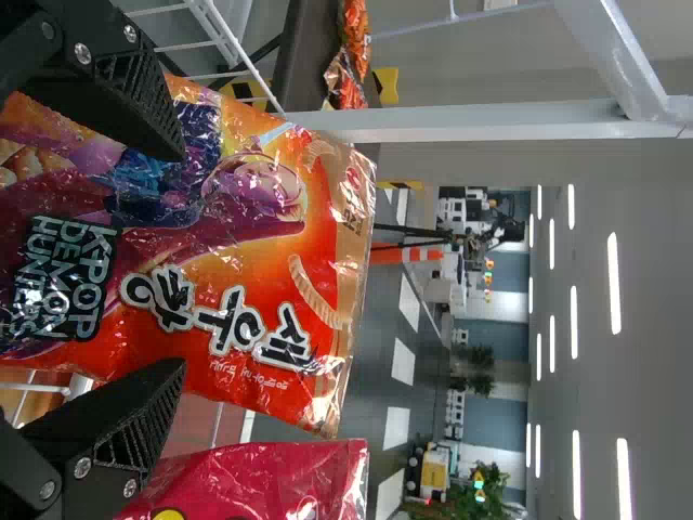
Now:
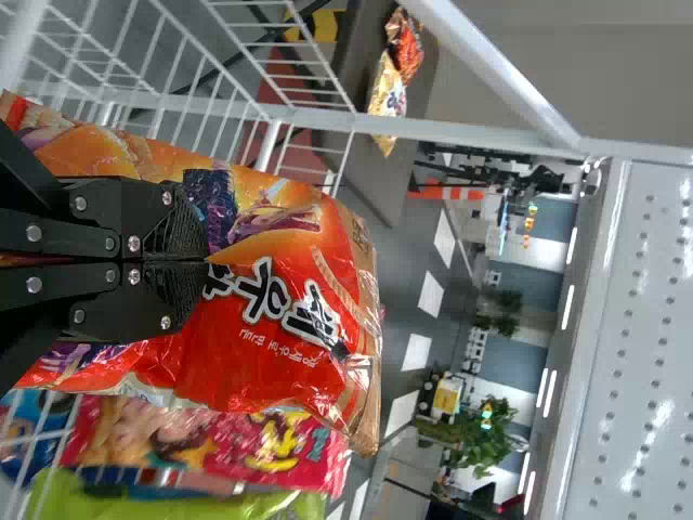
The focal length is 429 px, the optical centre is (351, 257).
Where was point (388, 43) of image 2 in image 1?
[328, 93]
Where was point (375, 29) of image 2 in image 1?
[313, 76]
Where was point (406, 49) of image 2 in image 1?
[349, 99]
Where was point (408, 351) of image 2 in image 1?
[388, 426]
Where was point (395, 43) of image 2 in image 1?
[337, 93]
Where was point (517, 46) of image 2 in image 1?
[458, 98]
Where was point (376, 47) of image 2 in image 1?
[316, 96]
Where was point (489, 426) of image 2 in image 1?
[484, 497]
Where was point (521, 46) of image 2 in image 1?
[463, 97]
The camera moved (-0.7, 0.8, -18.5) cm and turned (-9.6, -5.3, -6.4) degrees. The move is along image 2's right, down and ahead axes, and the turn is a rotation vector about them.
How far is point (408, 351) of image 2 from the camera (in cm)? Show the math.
Same point in image 1: (388, 426)
Lens distortion: small
Corrected for the turn = (388, 426) rotated by (9.6, 5.3, 6.4) degrees = (411, 354)
Parallax in x = 411 - 408 = 3 px, too small to triangulate
Depth ≈ 589.1 cm
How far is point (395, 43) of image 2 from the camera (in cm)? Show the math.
Same point in image 1: (337, 93)
Lens distortion: small
Corrected for the turn = (337, 93) rotated by (9.6, 5.3, 6.4) degrees = (402, 5)
Parallax in y = 5 - 43 = -38 px
Pixels from centre = 5 - 257 = -252 px
Depth = (focal length · move down - pixels from centre · move ahead) / parallax = (429 · 0.8 - (-252) · (-18.5)) / (-38) = (343.2 - 4662) / (-38) = -4318.8 / (-38) = 113.7 cm
